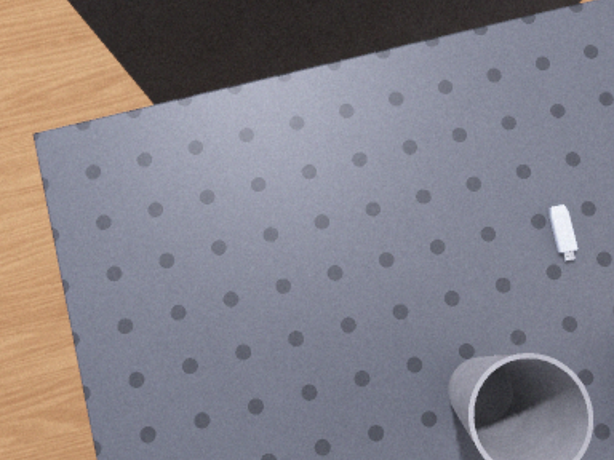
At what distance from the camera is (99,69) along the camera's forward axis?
148.3 cm

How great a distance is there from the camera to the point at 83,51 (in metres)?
1.49

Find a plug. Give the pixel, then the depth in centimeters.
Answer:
[563, 232], 44.2 centimeters

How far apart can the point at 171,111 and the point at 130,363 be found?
0.20 metres

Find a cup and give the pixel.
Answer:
(523, 414)

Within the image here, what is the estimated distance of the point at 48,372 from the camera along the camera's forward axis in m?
1.38

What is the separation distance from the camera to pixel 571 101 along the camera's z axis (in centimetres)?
46.3

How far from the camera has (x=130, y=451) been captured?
43.6cm

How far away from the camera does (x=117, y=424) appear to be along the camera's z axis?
0.44 metres

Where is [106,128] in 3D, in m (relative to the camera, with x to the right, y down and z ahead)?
(-0.160, -0.081, 0.471)

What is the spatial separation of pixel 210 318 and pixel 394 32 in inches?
27.59

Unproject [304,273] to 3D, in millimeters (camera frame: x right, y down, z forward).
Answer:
(-2, 34, 450)

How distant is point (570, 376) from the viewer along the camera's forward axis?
0.33 metres

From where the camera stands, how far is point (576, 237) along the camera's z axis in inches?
17.65

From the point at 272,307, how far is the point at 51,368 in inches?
44.53
